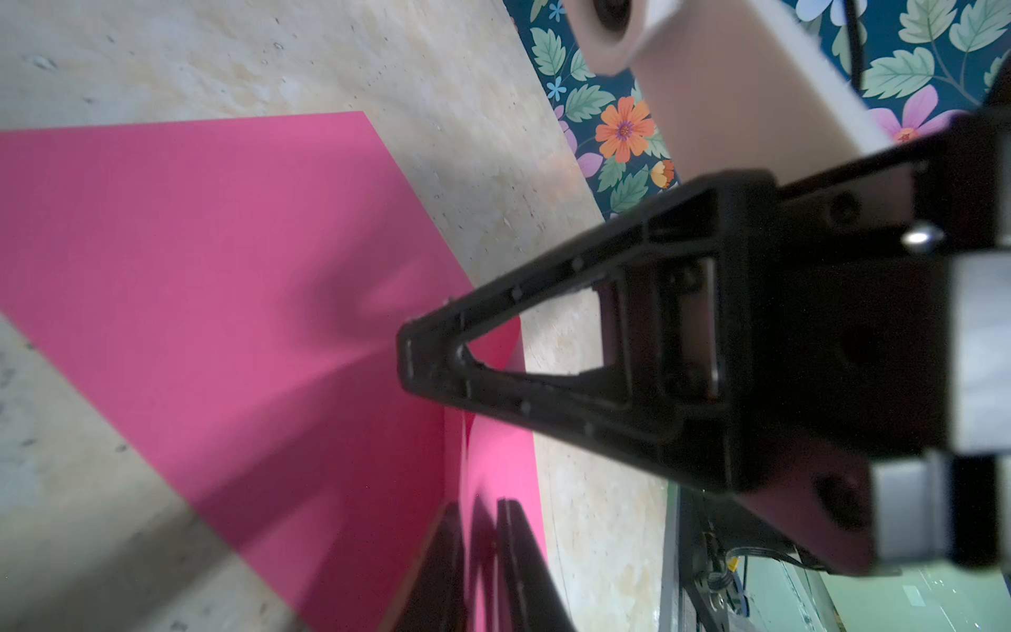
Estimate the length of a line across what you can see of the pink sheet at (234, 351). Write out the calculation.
Real span: about 13.9 cm
Endpoints: (115, 426), (435, 228)
Span in pixels = sqrt((435 - 115)^2 + (426 - 228)^2) = 376 px
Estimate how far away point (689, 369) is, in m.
0.08
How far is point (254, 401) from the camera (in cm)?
9.8
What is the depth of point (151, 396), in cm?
8.2
